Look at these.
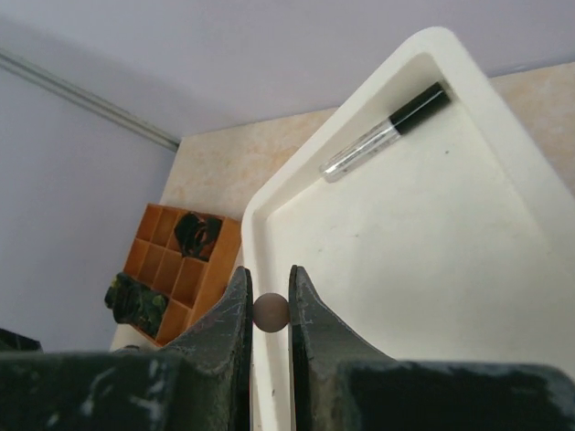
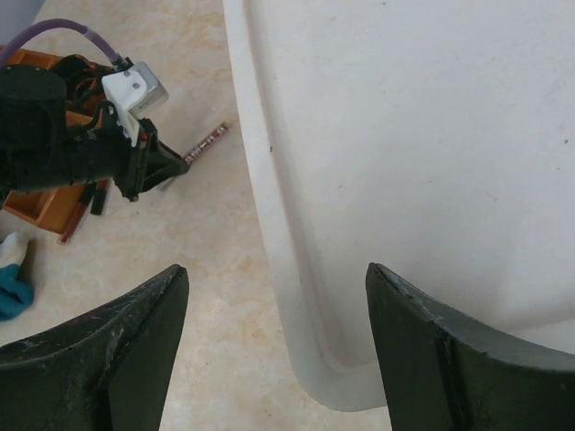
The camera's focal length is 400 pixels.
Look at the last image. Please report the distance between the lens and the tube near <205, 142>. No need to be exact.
55 centimetres
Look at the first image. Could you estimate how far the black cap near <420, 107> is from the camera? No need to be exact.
23 centimetres
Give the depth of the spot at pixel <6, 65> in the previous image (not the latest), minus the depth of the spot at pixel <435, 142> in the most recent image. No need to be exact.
64 centimetres
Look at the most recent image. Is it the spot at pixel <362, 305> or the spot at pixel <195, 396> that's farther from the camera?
the spot at pixel <195, 396>
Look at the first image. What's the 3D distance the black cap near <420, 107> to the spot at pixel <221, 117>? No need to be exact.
68 centimetres
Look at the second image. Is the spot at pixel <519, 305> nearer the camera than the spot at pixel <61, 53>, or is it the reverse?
the spot at pixel <519, 305>
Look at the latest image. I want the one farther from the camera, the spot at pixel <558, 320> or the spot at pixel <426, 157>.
the spot at pixel <426, 157>
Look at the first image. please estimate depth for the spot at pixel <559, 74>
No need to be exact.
43 centimetres
